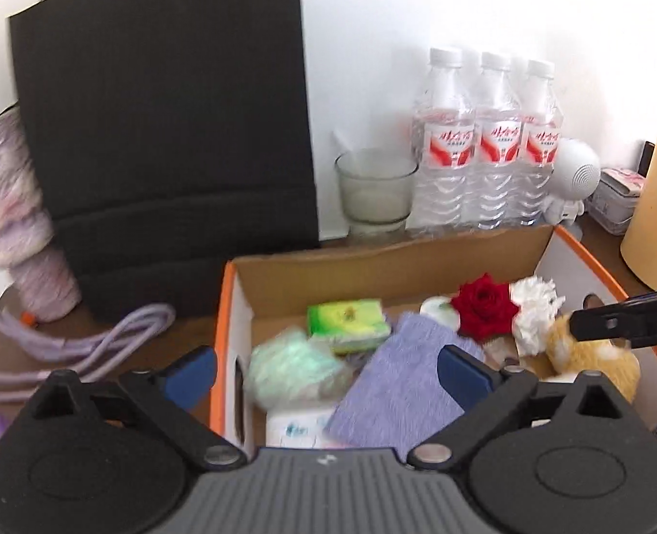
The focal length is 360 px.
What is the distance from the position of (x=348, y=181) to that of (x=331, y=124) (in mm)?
74

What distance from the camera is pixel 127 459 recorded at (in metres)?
0.052

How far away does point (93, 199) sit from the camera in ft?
0.858

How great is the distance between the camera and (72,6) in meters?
0.166

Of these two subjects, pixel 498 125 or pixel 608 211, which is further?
pixel 608 211

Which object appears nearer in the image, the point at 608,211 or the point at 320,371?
the point at 320,371

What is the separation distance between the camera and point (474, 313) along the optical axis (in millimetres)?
294

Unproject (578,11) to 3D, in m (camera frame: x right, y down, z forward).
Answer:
(0.319, -0.321, 0.287)

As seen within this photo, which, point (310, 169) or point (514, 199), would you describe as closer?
point (310, 169)

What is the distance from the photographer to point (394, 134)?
38.2 cm

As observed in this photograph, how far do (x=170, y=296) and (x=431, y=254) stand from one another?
0.251m

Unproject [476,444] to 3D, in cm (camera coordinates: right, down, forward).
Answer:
(3.0, 3.6, 6.2)

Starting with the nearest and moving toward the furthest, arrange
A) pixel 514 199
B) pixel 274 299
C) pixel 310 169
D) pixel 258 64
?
pixel 258 64 < pixel 310 169 < pixel 274 299 < pixel 514 199

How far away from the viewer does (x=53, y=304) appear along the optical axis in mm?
328

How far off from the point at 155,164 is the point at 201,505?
0.875 feet

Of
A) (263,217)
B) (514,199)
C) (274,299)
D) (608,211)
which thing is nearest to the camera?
(263,217)

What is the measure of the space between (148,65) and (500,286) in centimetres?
34.1

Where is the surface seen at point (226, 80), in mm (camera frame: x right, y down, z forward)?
(-72, -131, 223)

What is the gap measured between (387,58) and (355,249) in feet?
0.668

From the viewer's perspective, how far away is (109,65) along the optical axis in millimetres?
201

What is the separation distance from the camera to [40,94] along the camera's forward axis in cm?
19.7

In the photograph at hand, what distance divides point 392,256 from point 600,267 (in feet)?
0.660

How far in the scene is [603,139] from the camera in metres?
0.408
